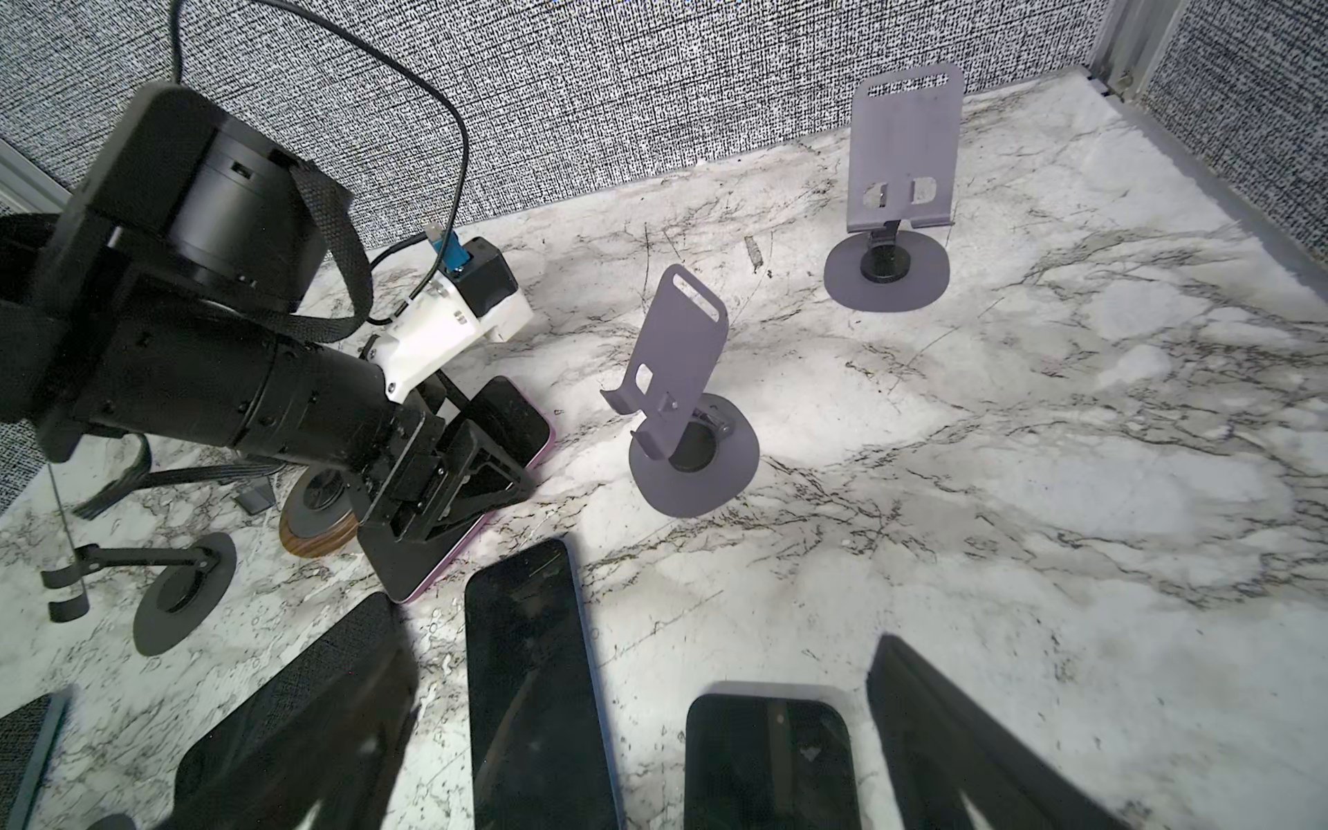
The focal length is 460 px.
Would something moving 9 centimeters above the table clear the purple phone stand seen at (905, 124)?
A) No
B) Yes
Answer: A)
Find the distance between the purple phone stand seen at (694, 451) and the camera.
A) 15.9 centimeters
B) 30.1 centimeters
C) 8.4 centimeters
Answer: B)
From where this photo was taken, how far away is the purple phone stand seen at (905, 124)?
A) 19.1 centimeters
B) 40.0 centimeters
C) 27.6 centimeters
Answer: C)
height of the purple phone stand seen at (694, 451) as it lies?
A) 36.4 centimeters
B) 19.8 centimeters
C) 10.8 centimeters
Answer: C)
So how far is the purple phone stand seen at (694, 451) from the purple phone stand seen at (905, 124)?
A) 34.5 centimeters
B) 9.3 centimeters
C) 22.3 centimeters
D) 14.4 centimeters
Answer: C)
